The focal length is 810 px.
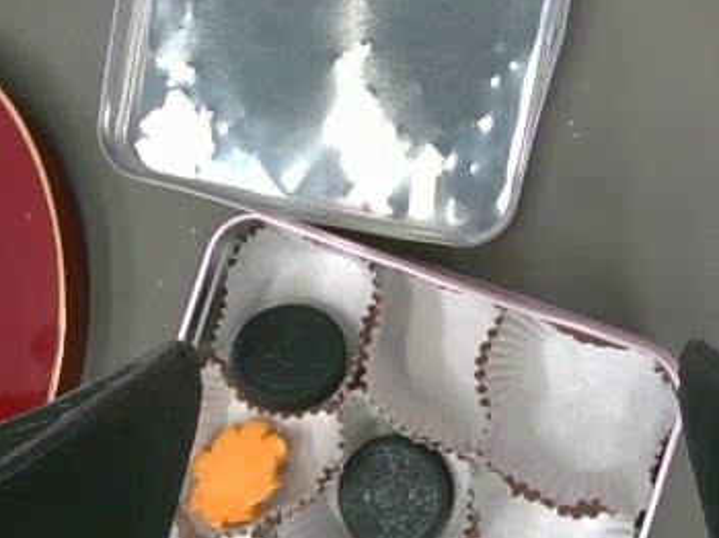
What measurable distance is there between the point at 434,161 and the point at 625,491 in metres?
0.148

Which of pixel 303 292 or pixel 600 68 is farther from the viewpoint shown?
pixel 303 292

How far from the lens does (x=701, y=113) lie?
30.0cm

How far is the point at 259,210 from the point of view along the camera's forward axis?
35.3cm

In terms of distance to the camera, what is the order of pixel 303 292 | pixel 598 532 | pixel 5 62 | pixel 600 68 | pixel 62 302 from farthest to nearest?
1. pixel 5 62
2. pixel 62 302
3. pixel 303 292
4. pixel 600 68
5. pixel 598 532

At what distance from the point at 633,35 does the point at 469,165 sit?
0.084m

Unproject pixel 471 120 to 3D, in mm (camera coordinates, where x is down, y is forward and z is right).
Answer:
(-61, 324, 46)

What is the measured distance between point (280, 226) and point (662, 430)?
160 mm

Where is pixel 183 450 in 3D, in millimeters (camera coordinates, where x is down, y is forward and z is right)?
(32, 146, -30)

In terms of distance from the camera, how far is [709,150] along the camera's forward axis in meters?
0.298

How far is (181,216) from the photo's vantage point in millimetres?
380

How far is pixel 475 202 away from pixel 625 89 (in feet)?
0.248

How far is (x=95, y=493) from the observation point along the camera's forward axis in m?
0.111

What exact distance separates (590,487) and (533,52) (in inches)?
6.71

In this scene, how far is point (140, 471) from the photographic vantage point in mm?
125

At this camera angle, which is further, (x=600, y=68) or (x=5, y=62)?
(x=5, y=62)

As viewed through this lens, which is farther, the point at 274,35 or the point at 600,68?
the point at 274,35

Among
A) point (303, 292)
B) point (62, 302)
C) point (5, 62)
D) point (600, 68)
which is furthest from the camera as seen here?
point (5, 62)

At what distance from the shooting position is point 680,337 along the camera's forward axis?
0.299m

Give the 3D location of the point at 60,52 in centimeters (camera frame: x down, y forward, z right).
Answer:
(-10.6, 41.0, -14.5)

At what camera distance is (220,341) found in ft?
1.083

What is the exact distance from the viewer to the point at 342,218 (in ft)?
1.110

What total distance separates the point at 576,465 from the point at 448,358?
6.3cm
